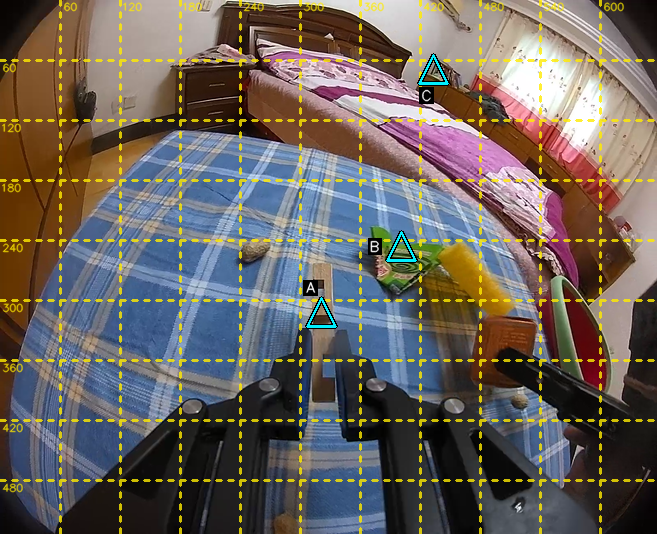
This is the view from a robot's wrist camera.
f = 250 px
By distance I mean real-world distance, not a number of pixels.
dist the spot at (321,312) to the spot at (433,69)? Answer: 385.6 cm
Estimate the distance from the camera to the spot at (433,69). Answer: 237.1 cm
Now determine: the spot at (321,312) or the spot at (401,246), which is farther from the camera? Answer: the spot at (401,246)
